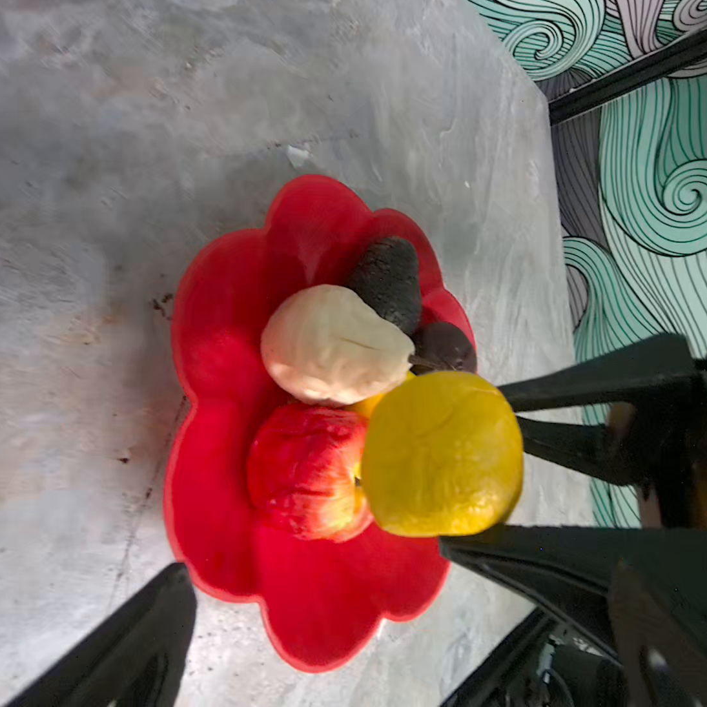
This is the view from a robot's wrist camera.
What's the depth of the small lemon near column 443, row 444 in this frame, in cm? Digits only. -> 12.0
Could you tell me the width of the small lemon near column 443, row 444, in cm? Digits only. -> 4.7
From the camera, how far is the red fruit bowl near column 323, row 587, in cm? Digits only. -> 24.3
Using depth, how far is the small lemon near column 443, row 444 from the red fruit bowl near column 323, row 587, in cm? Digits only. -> 17.2
